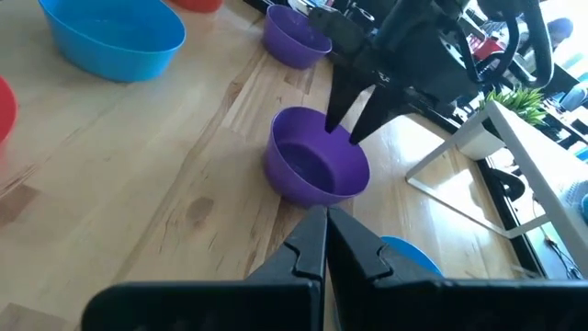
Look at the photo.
Tell me the width of the purple bowl in the real world.
=> 11.3 centimetres
How far is the purple bowl from me, looking through this camera?
=> 35.0 centimetres
